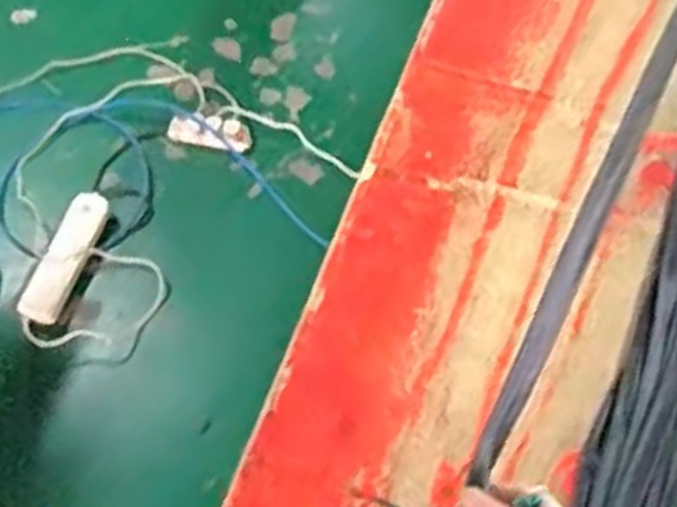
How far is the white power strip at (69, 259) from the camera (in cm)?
187.4
